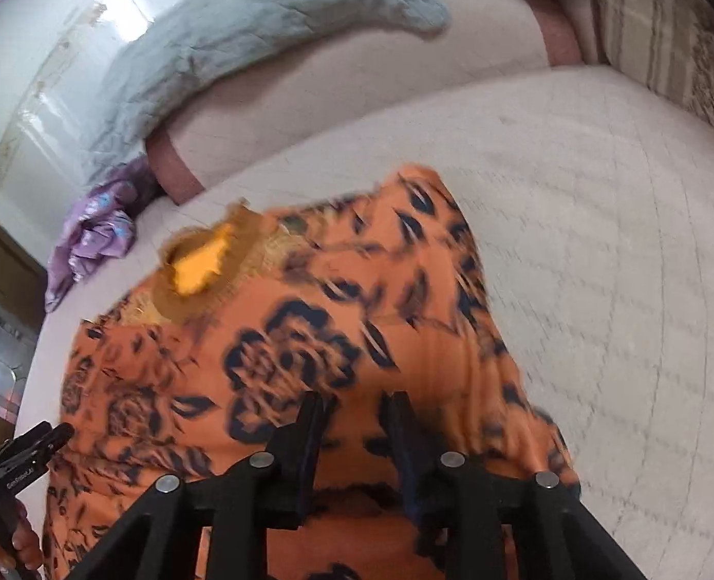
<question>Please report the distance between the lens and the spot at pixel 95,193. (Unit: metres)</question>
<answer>It's roughly 0.364 m from the lens.</answer>
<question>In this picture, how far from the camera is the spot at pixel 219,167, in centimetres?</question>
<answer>Depth: 40.5 cm.</answer>
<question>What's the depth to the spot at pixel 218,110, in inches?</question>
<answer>Looks like 14.0 in.</answer>
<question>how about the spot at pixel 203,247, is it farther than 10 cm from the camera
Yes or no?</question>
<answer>yes</answer>
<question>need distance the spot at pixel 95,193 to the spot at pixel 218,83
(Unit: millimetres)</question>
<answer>Looks like 265 mm.</answer>
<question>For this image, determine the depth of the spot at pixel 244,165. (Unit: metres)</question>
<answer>Approximately 0.409 m.</answer>
